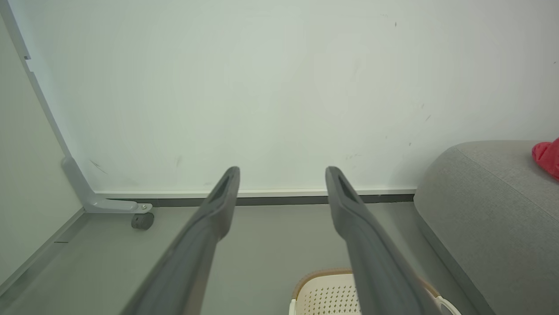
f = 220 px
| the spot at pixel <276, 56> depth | 54 centimetres |
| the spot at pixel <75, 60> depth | 51 centimetres |
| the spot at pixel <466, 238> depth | 46 centimetres |
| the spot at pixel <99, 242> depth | 60 centimetres |
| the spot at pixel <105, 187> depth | 68 centimetres |
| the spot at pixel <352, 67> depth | 57 centimetres |
